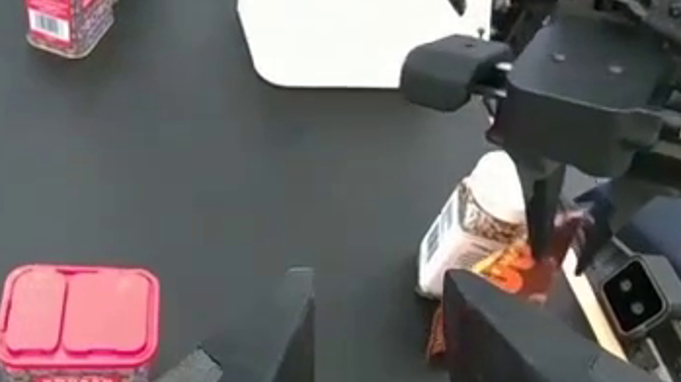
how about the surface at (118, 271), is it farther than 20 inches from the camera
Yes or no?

No

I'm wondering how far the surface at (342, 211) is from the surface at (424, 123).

5.4 inches

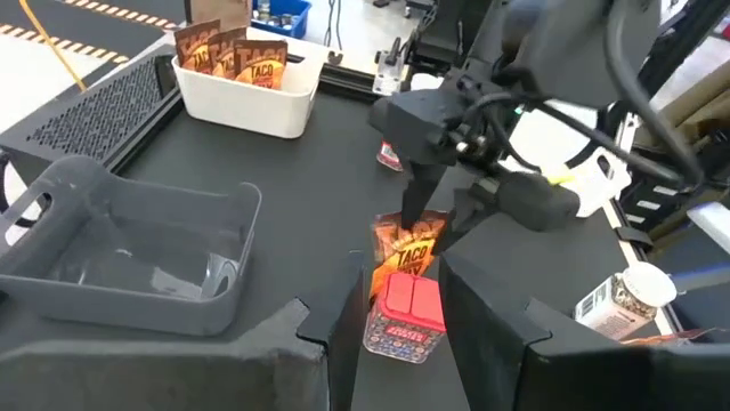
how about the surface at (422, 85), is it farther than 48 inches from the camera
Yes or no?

No

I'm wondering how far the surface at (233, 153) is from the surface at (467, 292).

19.7 inches

